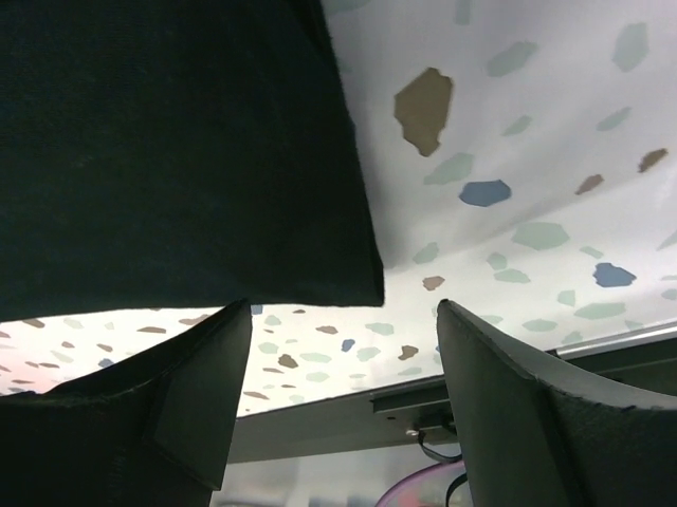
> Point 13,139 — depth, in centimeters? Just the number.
12
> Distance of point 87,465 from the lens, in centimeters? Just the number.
6
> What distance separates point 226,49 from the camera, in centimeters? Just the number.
10
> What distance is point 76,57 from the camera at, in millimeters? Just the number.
102
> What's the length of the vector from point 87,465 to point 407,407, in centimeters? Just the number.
24
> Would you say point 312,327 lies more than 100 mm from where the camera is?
Yes
